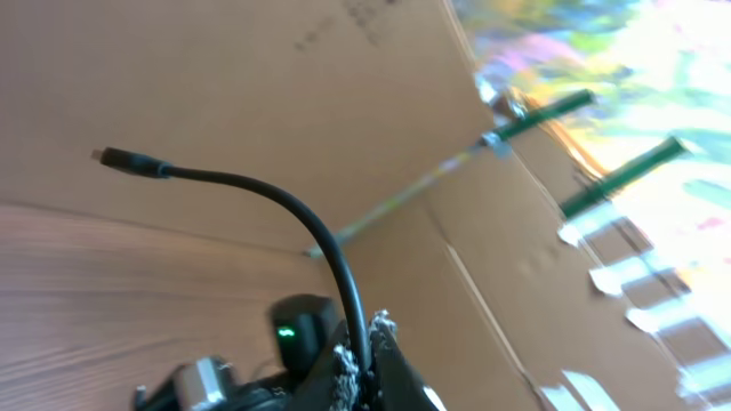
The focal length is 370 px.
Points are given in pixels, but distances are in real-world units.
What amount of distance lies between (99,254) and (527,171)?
1.034 m

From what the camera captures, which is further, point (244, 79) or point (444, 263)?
point (444, 263)

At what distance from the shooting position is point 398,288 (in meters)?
1.162

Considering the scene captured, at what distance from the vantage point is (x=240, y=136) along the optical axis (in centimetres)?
71.3

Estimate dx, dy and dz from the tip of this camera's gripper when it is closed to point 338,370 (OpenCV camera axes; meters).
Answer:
(-0.004, -0.004, -0.029)

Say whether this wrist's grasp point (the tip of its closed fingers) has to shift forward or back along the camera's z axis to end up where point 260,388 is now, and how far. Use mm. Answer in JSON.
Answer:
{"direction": "forward", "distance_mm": 272}

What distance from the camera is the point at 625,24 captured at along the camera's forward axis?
39.86 inches

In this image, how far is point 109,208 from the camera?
714mm

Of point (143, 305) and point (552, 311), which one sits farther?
point (552, 311)

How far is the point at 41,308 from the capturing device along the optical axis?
1.828 ft

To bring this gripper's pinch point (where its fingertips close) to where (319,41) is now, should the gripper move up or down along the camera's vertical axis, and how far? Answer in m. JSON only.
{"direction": "up", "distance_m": 0.306}

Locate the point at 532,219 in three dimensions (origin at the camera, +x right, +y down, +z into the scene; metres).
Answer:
(0.454, 0.038, 1.013)

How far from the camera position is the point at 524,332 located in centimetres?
96.0

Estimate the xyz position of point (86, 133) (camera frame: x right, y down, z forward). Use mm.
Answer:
(-435, -113, 571)

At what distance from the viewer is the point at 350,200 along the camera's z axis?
3.603 feet

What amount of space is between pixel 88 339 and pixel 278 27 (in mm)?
573

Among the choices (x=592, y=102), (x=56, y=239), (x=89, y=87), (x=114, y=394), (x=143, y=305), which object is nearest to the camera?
(x=89, y=87)

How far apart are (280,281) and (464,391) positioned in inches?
23.34

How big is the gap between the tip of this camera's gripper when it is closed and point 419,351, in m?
1.071

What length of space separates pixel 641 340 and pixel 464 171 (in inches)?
23.98

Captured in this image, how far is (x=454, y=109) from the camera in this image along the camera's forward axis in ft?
3.063

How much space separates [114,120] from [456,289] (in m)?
0.901

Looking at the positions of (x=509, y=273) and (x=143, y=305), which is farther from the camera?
(x=509, y=273)

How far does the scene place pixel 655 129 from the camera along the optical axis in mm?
922

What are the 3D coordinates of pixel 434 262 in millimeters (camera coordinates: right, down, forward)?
(205, 169, 1122)

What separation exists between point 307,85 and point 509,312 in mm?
769

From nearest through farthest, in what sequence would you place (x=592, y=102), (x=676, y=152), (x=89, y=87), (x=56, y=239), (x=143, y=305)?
1. (x=89, y=87)
2. (x=56, y=239)
3. (x=143, y=305)
4. (x=676, y=152)
5. (x=592, y=102)
